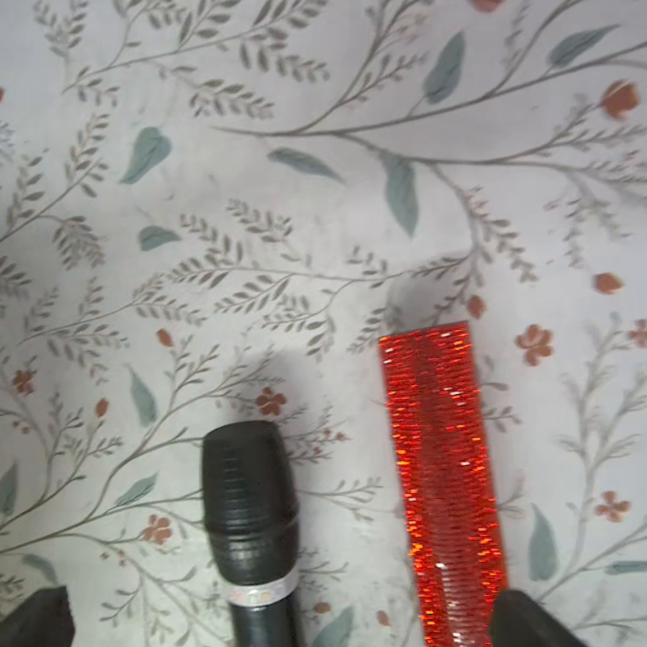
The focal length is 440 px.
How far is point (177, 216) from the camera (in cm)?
22.5
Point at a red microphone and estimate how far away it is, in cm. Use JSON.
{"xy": [439, 459], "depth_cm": 18.7}
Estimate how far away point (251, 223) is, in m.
0.220
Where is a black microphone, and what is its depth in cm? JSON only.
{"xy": [249, 500], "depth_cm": 18.8}
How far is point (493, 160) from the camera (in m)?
0.203
